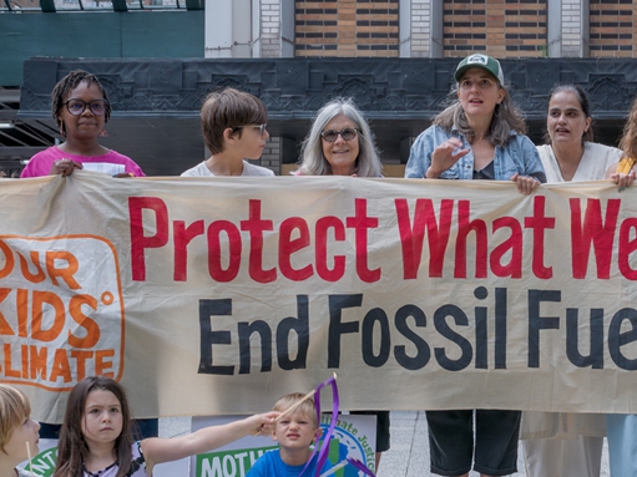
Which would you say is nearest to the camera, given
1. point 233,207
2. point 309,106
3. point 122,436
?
point 122,436

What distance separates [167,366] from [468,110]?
176 centimetres

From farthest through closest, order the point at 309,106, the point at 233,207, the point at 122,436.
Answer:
the point at 309,106 > the point at 233,207 > the point at 122,436

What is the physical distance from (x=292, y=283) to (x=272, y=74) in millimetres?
7808

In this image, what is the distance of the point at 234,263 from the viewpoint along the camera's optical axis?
16.9 ft

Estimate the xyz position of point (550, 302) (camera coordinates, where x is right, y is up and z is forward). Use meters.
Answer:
(1.02, -0.28, 5.07)

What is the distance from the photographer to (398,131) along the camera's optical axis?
533 inches

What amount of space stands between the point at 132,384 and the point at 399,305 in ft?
3.88

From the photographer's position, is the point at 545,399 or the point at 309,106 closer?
the point at 545,399

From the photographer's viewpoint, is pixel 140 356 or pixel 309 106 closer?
pixel 140 356

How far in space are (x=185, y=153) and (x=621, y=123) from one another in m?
5.86

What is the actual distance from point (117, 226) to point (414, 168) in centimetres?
136

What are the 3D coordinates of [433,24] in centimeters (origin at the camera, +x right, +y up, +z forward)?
(131, 244, 1342)

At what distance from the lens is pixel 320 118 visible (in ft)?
17.6

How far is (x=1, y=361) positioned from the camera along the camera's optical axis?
507cm

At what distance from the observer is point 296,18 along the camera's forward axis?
13.8 meters

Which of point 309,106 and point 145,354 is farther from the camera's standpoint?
point 309,106

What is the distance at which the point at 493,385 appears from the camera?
5.01 metres

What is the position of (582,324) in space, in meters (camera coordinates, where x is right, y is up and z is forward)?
(1.15, -0.37, 5.04)

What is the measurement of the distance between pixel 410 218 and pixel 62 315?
1.54m

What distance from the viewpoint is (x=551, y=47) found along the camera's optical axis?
1350 centimetres

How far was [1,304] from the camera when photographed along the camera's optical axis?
5.10 meters

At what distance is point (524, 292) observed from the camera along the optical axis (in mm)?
5088
